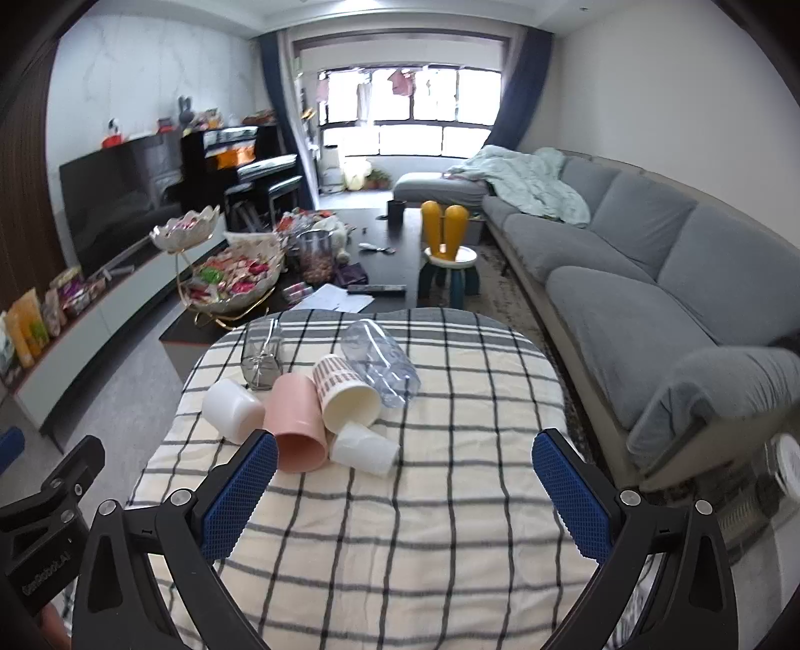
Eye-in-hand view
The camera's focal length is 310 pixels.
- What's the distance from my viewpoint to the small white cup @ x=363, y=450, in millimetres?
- Its depth is about 299mm.
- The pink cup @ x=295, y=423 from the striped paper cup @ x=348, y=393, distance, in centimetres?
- I'd say 6.9cm.
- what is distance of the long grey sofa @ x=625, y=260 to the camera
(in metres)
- It's about 1.158m away.
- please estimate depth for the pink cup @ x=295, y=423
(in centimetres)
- I'd estimate 28.8cm.
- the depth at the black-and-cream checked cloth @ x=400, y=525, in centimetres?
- I'd say 27.1cm.
